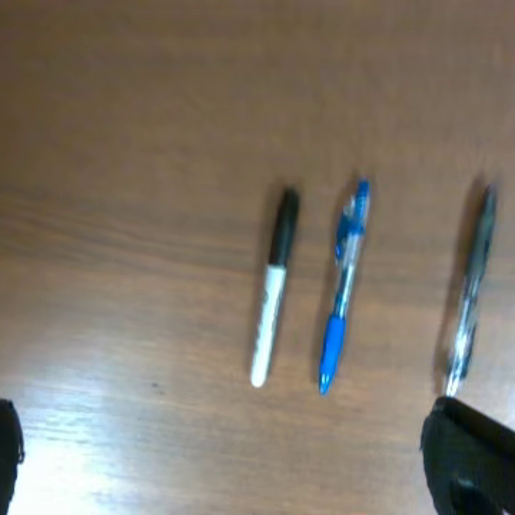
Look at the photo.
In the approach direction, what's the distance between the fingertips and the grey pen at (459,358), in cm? 16.3 cm
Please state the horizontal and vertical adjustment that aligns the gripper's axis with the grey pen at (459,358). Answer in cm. 14.5 cm right / 11.2 cm down
